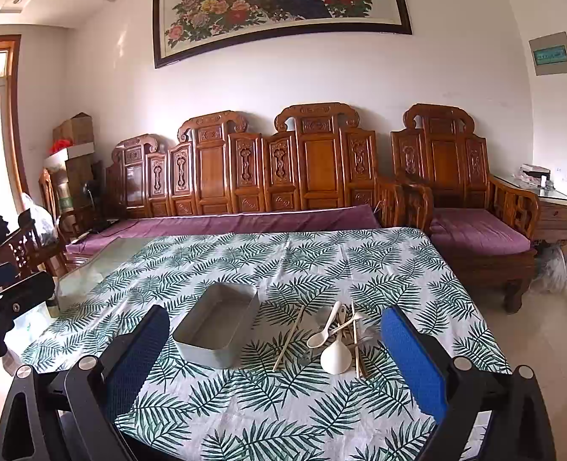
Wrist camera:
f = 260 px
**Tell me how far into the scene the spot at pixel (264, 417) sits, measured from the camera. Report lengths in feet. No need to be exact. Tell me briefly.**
The spot at pixel (264, 417) sits 1 foot from the camera.

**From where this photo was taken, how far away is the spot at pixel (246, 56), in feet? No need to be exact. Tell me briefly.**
The spot at pixel (246, 56) appears at a camera distance of 5 feet.

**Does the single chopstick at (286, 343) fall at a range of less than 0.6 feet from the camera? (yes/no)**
no

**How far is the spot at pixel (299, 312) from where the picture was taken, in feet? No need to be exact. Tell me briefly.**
Along the camera's viewing axis, the spot at pixel (299, 312) is 2 feet out.

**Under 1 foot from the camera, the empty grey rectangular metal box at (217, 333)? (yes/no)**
no

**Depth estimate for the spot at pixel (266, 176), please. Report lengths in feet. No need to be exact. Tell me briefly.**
The distance from the camera to the spot at pixel (266, 176) is 5 feet.

